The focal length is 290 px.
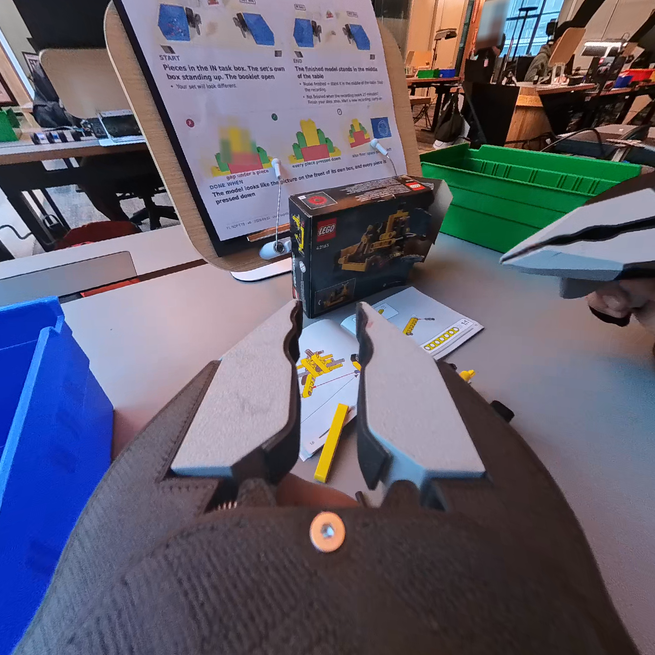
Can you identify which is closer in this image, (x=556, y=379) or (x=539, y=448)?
(x=539, y=448)

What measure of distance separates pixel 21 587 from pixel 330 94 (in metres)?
0.440

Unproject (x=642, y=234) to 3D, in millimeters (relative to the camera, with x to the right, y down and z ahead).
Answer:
(200, -59, 182)

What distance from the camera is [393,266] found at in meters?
0.346

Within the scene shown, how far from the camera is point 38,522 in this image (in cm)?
11.5

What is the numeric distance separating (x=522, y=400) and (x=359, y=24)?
0.452m

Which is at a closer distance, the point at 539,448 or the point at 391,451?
the point at 391,451

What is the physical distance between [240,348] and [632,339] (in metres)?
0.401

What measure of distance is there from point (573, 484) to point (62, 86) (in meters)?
1.797

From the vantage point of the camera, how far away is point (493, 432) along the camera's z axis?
0.071 meters

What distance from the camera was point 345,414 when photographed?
21.6cm

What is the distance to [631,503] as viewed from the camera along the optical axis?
182 mm

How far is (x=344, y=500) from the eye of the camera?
0.611 ft

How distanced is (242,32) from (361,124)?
0.151 metres

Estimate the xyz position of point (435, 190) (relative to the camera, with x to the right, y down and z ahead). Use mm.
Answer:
(122, -153, 325)

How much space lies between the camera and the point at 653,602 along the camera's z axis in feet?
0.484

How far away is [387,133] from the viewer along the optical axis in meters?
0.384

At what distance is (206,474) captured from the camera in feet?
0.206

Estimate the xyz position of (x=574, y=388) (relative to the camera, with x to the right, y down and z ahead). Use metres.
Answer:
(0.219, 0.054, 0.251)

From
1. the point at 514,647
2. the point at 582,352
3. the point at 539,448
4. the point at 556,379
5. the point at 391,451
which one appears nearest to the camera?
the point at 514,647

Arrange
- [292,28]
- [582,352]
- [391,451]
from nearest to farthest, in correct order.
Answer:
[391,451] → [582,352] → [292,28]

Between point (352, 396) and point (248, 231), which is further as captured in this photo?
point (248, 231)

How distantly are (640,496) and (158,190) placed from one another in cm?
241.6
